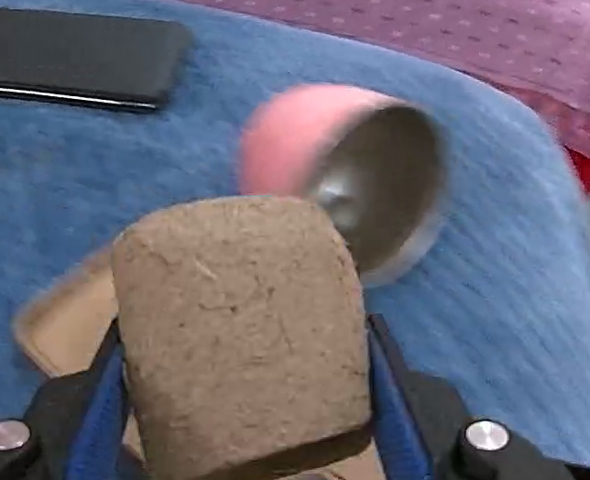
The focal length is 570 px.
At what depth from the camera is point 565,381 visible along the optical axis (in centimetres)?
21.4

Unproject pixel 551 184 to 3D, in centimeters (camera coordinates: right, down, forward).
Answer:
(15.5, -3.0, 31.6)

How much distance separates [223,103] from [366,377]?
23.9cm

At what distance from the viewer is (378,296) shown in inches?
9.09

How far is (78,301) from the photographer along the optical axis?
205 millimetres

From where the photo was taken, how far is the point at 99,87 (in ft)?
0.965

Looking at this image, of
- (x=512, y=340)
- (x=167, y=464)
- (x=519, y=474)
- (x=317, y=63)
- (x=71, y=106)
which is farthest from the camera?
(x=317, y=63)

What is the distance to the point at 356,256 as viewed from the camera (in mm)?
245

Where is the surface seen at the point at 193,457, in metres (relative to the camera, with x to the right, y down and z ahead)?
(-0.017, 0.039, 0.095)

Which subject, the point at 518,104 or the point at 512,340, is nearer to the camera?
the point at 512,340

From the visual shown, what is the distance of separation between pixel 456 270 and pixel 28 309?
180mm

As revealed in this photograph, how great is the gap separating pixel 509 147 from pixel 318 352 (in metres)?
0.258

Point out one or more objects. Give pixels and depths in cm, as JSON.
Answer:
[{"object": "flattened cardboard tube", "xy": [243, 340], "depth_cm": 10.6}]

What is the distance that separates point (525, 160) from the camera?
0.318 m

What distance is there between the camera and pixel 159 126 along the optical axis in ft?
0.972

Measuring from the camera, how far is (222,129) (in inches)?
11.93

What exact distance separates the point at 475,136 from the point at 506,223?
68 mm

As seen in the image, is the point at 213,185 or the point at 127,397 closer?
the point at 127,397
